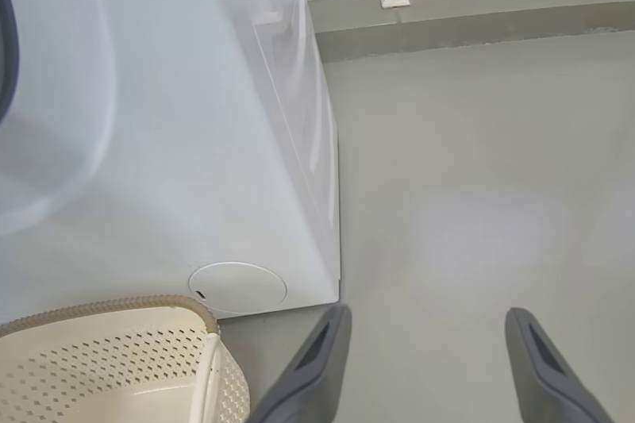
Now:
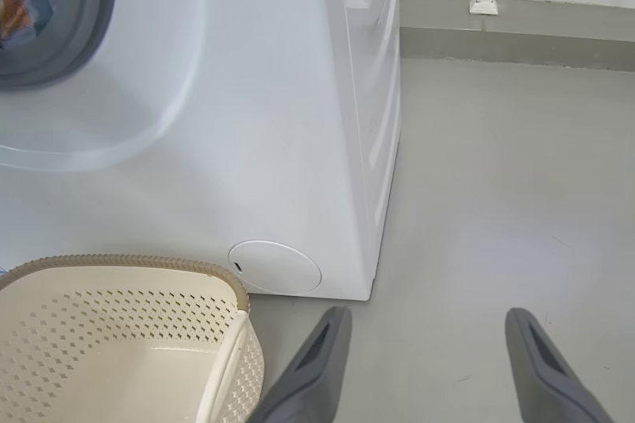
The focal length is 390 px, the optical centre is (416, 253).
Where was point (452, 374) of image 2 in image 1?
[432, 352]
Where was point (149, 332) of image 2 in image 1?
[125, 379]
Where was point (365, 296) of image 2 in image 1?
[334, 298]
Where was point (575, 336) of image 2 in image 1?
[540, 292]
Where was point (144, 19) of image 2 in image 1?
[52, 64]
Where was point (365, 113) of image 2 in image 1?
[294, 118]
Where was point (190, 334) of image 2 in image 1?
[167, 372]
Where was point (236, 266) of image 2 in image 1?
[199, 294]
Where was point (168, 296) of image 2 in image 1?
[136, 337]
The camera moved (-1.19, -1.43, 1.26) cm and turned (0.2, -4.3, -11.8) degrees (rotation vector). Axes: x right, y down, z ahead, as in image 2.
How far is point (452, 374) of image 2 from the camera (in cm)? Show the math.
Same point in image 1: (432, 352)
Lens distortion: small
Corrected for the turn = (432, 352) rotated by (-0.2, 4.3, 11.8) degrees = (440, 358)
Disparity in y = 358 - 374 = -16 px
Pixels from centre = 358 - 253 = 105 px
Depth = (focal length · move down - pixels from centre · move ahead) / disparity = (390 · (-1.43) - 105 · 1.26) / (-16) = (-557.7 - 132.3) / (-16) = -690 / (-16) = 43.1 cm
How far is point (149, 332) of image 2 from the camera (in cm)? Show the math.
Same point in image 1: (125, 379)
Lens distortion: too large to triangulate
Depth by eye ≈ 43.9 cm
